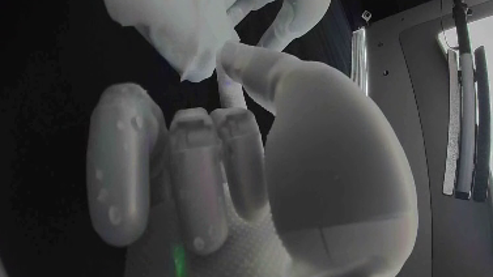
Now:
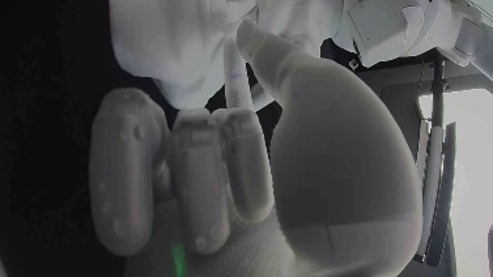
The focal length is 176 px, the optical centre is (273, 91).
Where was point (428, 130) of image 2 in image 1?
[456, 59]
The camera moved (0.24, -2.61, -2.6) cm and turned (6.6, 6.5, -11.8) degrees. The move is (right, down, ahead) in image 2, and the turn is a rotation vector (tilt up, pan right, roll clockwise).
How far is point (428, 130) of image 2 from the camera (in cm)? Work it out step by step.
In image 1: (456, 59)
Lens distortion: too large to triangulate
Depth by eye ≈ 45.6 cm
